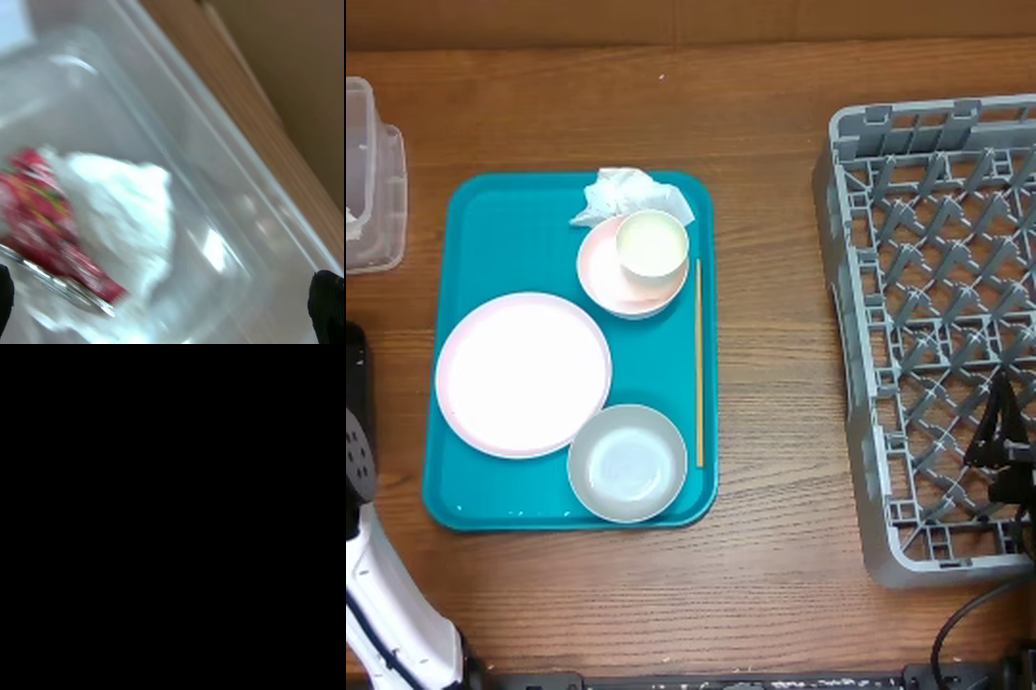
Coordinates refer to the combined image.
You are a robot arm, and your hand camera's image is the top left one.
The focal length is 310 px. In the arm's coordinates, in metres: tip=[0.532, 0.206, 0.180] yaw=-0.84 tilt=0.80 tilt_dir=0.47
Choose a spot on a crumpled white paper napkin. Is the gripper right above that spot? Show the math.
Crumpled white paper napkin: pixel (128, 204)
Spot straight below the gripper: (111, 276)
Error right in the image: about 0.013 m
Error up in the image: about 0.055 m
Image right, in the arm's axes = (cos(yaw), sin(yaw)) = (cos(-0.84), sin(-0.84)) = (0.667, -0.745)
Image up, in the arm's axes = (-sin(yaw), cos(yaw)) = (0.745, 0.667)
Move = error right * image right + error up * image up = 0.013 * (0.667, -0.745) + 0.055 * (0.745, 0.667) = (0.050, 0.027) m
New position = tip + move = (0.532, 0.206) + (0.050, 0.027) = (0.582, 0.233) m
Length of the move = sqrt(0.050^2 + 0.027^2) = 0.057 m
Lined up (within 0.02 m)? 0.057 >= 0.02, so no
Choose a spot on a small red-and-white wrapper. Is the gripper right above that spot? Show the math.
Small red-and-white wrapper: pixel (38, 229)
Spot straight below the gripper: (111, 276)
Error right in the image: about -0.052 m
Error up in the image: about 0.030 m
Image right, in the arm's axes = (cos(yaw), sin(yaw)) = (cos(-0.84), sin(-0.84)) = (0.667, -0.745)
Image up, in the arm's axes = (-sin(yaw), cos(yaw)) = (0.745, 0.667)
Move = error right * image right + error up * image up = -0.052 * (0.667, -0.745) + 0.030 * (0.745, 0.667) = (-0.012, 0.059) m
New position = tip + move = (0.532, 0.206) + (-0.012, 0.059) = (0.520, 0.265) m
Length of the move = sqrt((-0.012)^2 + 0.059^2) = 0.060 m
Lined up (within 0.02 m)? 0.060 >= 0.02, so no
